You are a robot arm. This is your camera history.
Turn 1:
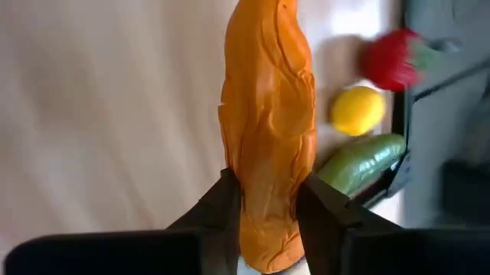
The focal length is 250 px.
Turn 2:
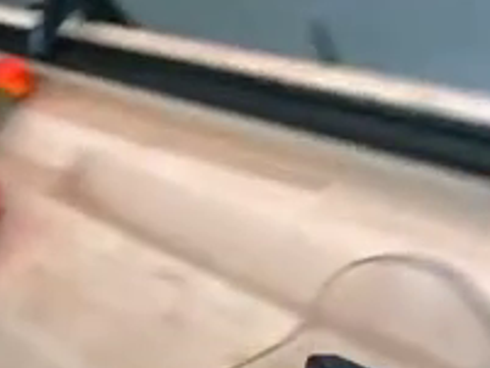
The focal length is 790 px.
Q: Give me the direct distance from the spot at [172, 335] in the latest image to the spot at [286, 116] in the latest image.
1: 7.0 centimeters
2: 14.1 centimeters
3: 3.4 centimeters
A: 2
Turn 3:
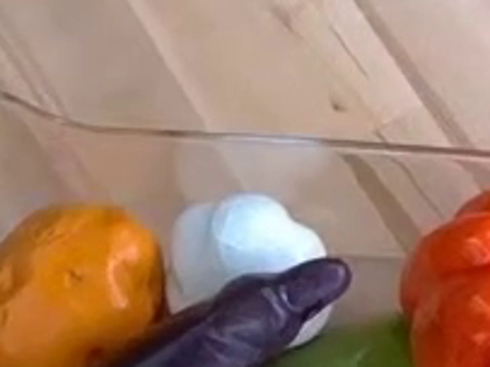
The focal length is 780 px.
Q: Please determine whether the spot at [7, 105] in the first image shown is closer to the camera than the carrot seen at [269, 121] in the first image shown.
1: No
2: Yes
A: 1
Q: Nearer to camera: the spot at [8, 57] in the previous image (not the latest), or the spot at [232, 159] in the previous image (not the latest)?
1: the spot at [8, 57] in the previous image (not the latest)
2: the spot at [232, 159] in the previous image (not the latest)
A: 2
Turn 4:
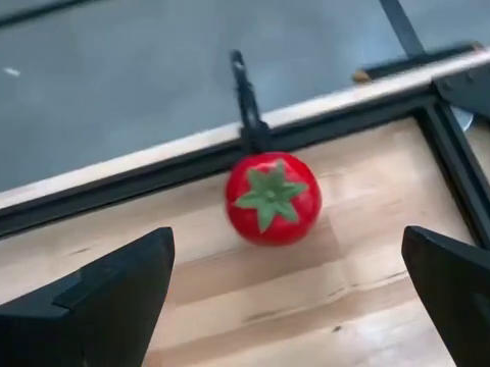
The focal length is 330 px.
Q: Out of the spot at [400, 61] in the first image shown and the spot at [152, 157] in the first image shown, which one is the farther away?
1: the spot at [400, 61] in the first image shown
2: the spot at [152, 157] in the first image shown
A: 1
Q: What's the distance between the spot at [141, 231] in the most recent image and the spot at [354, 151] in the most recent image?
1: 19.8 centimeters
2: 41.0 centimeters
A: 1
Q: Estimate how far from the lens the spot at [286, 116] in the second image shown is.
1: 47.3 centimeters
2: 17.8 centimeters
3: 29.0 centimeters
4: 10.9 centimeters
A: 1
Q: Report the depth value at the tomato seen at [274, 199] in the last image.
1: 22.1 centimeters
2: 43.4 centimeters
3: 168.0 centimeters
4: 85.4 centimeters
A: 1
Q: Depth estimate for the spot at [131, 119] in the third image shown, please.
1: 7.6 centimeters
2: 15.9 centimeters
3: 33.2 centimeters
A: 3
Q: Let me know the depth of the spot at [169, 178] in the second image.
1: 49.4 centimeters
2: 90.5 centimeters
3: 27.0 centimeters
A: 1
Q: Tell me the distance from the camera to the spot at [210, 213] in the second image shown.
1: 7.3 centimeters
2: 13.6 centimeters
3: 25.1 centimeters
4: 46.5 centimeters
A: 4
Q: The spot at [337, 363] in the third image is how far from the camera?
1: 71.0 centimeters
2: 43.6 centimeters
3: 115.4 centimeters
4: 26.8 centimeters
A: 4
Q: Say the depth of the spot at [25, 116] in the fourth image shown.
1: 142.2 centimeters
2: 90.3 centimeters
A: 1
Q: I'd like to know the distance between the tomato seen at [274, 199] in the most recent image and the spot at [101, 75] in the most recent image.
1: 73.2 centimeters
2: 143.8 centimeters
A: 2
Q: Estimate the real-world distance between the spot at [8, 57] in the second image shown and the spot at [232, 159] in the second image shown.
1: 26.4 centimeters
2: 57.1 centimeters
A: 1
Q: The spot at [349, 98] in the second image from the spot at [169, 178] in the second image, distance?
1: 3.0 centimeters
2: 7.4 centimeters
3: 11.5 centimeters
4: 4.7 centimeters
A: 3
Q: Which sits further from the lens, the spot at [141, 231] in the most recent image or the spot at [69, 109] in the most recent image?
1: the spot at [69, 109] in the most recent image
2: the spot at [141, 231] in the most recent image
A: 1
